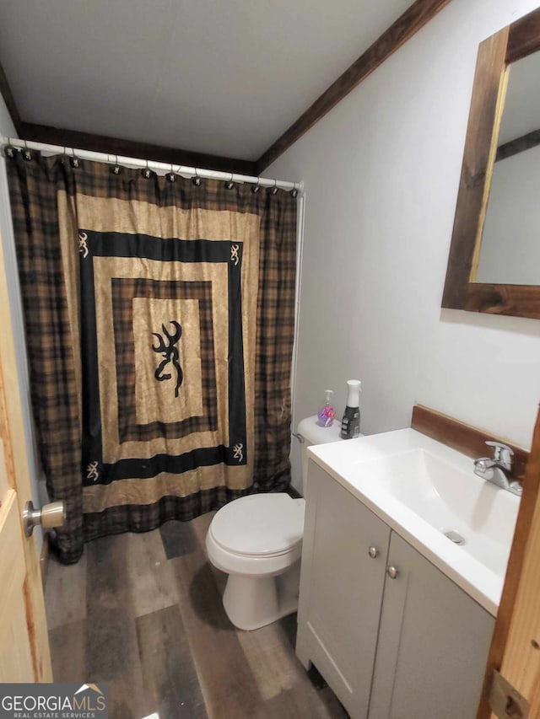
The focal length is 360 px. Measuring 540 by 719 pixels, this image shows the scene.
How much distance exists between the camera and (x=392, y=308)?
1426mm

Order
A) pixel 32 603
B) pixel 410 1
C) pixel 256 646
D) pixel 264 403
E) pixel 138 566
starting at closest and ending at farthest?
pixel 32 603 < pixel 410 1 < pixel 256 646 < pixel 138 566 < pixel 264 403

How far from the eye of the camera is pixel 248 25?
50.3 inches

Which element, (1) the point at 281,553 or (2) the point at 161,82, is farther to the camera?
(2) the point at 161,82

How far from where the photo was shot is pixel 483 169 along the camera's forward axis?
3.46ft

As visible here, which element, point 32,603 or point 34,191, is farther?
point 34,191

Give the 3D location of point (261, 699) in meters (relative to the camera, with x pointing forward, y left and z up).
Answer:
(1.21, 0.03, -1.15)

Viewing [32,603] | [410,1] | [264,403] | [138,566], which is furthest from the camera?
[264,403]

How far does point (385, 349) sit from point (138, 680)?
1.51 m

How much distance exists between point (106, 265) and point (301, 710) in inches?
75.5

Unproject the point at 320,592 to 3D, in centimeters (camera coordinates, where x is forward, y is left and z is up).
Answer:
(116, -16, -75)

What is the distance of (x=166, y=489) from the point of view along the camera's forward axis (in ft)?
6.71

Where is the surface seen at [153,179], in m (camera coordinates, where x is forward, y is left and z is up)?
(1.72, 0.56, 0.87)

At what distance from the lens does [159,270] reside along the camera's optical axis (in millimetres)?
1817

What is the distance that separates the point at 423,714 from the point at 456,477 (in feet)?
1.85

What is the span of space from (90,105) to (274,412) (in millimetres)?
1893

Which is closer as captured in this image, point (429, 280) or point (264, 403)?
point (429, 280)

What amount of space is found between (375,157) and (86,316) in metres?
1.46

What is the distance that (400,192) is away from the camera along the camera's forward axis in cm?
136

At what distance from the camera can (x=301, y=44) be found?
136 cm

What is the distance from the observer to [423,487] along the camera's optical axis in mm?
1138

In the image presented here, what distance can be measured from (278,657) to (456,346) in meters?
1.32

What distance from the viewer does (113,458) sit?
1895 mm
